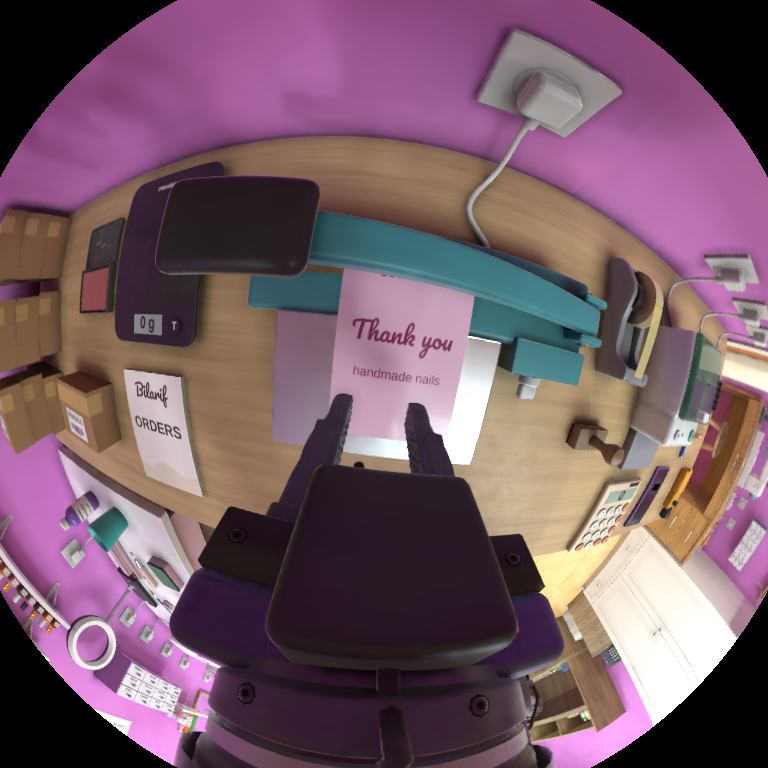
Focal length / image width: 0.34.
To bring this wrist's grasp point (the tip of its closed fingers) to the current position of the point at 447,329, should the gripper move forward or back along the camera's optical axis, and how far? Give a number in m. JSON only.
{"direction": "forward", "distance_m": 0.023}

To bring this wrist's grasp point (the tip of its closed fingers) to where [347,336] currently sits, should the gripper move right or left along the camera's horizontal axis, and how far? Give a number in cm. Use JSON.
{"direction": "left", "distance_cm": 2.4}

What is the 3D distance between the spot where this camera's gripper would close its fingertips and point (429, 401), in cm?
5.5

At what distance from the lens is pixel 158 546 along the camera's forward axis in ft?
1.152

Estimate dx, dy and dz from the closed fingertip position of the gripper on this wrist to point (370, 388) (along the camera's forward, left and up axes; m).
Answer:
(0.034, 0.007, 0.013)

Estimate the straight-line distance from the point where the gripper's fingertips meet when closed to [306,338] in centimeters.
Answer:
8.0

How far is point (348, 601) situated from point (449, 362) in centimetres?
18.8

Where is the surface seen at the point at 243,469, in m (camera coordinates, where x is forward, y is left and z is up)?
(0.287, 0.177, -0.108)

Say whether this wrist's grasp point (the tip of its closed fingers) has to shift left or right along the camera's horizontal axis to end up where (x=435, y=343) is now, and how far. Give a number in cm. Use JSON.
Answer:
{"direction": "right", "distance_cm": 4.2}

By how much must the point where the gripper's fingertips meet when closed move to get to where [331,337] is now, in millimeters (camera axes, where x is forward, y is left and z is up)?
(25, 36, 52)

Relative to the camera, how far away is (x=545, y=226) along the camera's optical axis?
0.709 ft

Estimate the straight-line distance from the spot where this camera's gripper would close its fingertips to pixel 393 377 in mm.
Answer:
39

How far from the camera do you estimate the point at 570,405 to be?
10.62 inches

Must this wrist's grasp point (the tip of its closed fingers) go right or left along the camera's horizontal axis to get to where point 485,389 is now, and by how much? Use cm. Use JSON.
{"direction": "right", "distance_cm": 8.6}

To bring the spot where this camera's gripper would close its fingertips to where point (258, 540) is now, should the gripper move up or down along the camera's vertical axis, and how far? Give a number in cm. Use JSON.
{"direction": "down", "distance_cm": 1.9}

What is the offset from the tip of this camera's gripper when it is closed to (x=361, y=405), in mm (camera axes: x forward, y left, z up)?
(38, 15, 0)

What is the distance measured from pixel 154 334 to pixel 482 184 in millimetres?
400

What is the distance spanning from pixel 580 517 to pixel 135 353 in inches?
29.18

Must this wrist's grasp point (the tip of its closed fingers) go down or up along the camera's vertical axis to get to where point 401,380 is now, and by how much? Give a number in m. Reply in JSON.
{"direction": "up", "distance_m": 0.019}

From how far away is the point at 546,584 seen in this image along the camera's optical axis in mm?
1515
